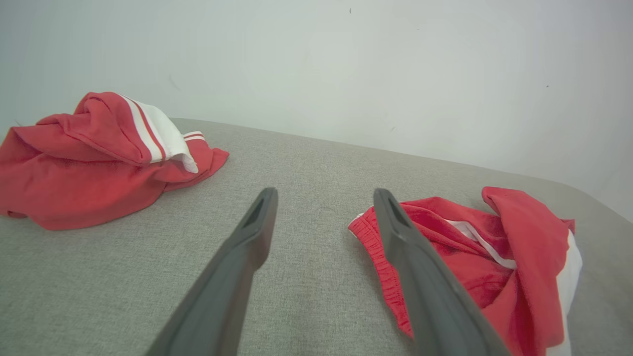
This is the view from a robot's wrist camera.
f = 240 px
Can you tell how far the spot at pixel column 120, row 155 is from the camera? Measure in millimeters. Maybe 199 mm.
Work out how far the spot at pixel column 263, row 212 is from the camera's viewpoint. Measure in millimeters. It's about 89 mm away.
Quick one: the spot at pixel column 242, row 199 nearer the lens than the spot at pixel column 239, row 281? No
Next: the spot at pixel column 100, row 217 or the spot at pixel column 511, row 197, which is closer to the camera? The spot at pixel column 100, row 217 sits closer.
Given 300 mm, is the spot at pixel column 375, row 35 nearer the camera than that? No
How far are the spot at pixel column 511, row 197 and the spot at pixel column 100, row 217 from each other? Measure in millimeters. Close to 446 mm.
